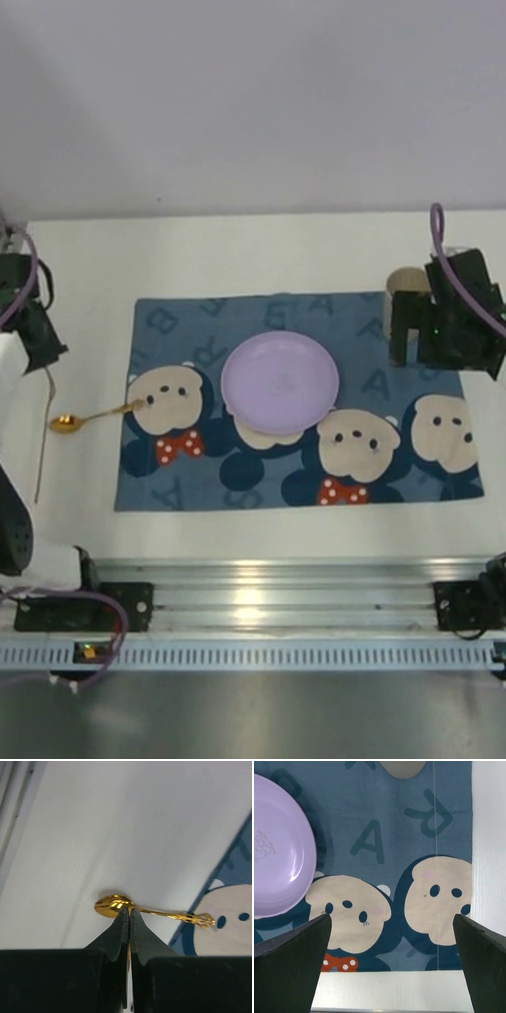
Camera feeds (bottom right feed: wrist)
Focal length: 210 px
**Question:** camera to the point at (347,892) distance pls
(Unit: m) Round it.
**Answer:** 0.32

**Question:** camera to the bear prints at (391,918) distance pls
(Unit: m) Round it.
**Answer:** 0.32

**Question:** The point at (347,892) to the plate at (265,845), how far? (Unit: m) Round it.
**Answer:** 0.14

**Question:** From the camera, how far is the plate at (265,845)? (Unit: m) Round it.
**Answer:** 0.32

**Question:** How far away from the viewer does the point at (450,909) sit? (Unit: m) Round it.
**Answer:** 0.30

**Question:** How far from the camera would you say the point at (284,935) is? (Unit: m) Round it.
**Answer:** 0.10

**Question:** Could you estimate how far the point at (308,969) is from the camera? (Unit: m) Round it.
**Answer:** 0.11

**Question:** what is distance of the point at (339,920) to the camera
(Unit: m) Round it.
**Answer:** 0.33

